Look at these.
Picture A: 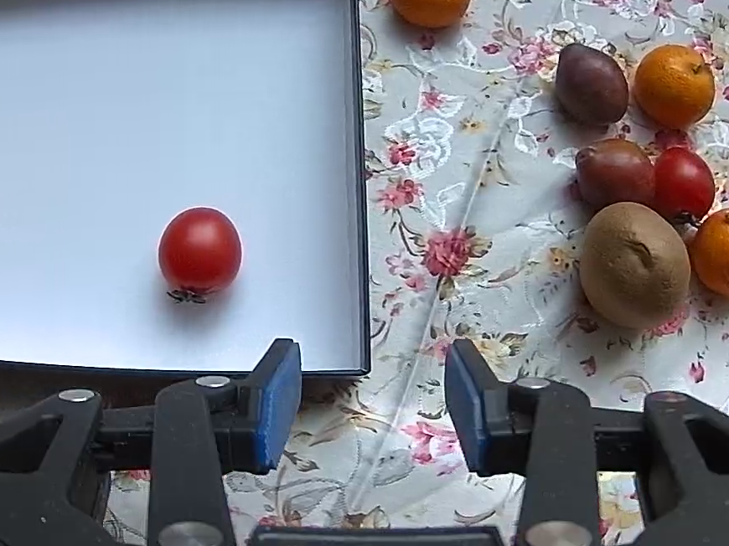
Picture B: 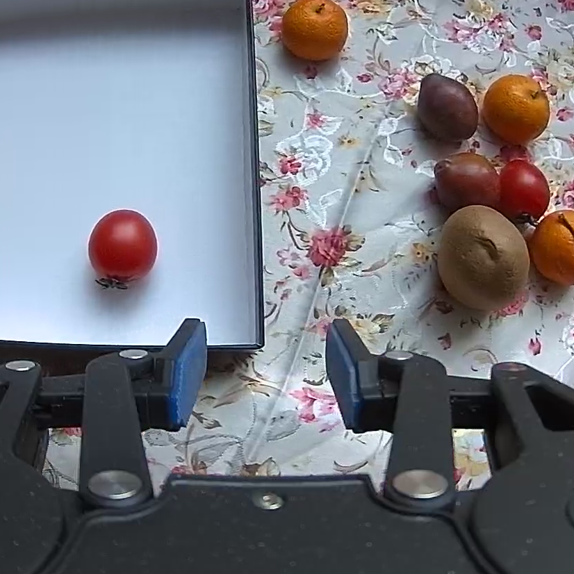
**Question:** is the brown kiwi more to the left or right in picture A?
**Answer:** right

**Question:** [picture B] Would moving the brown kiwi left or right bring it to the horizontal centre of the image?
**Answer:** left

